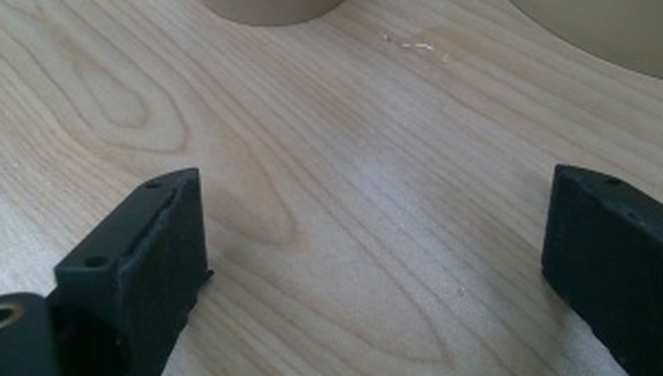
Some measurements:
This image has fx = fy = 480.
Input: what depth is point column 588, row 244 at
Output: 76 mm
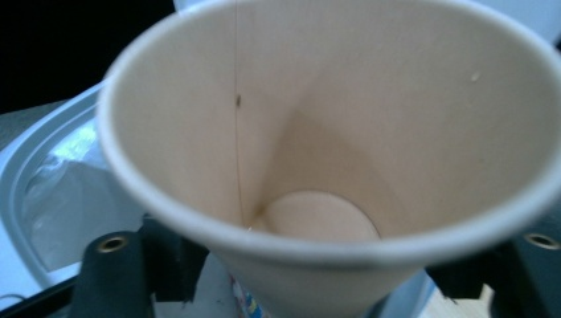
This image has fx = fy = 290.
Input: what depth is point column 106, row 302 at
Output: 50 mm
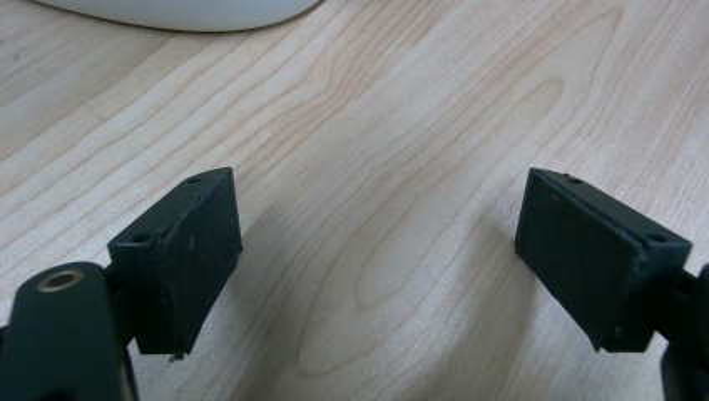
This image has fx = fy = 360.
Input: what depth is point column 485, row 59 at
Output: 131 mm
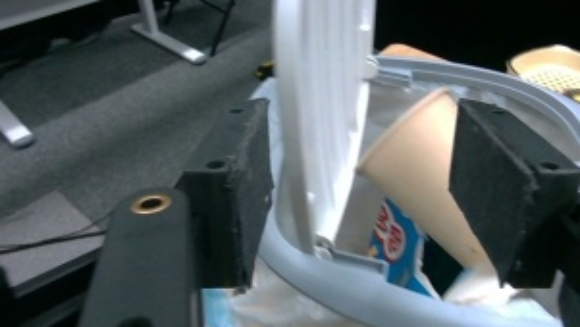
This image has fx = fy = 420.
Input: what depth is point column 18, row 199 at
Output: 1406 mm
